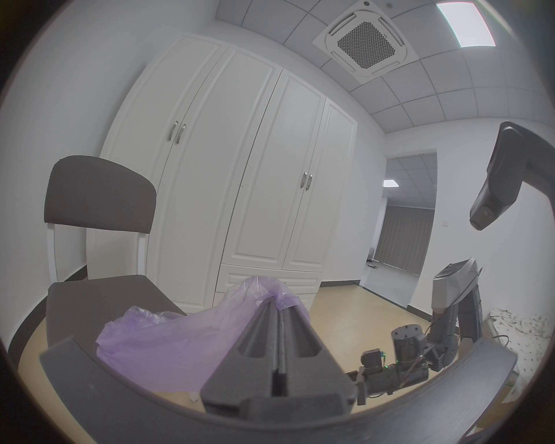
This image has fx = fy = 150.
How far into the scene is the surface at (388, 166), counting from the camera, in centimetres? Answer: About 330.8cm
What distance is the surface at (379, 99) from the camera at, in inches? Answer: About 61.7in
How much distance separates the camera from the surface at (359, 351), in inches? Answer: About 31.0in
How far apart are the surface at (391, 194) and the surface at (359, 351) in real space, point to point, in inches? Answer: About 242.4in
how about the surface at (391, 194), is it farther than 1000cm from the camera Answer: No
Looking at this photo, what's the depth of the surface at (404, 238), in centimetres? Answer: About 523.6cm
